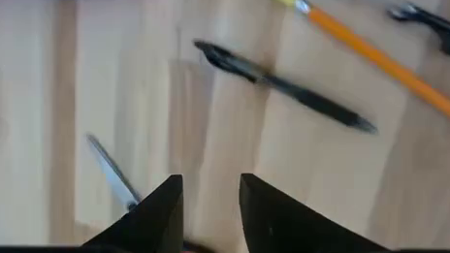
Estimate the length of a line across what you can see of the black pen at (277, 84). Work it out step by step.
True span ≈ 13.8 cm
Opposite edges: (198, 47), (376, 130)
Apparent span = √((376 − 198)² + (130 − 47)²) = 196 px
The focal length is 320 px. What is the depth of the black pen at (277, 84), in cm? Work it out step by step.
Depth = focal length × true span / apparent span = 320 × 13.8 / 196 = 22.5 cm
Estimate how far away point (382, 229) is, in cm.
22.6
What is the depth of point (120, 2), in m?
0.254
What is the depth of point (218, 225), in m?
0.272
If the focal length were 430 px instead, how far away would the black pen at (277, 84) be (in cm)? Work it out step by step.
Depth = focal length × true span / apparent span = 430 × 13.8 / 196 = 30.3 cm
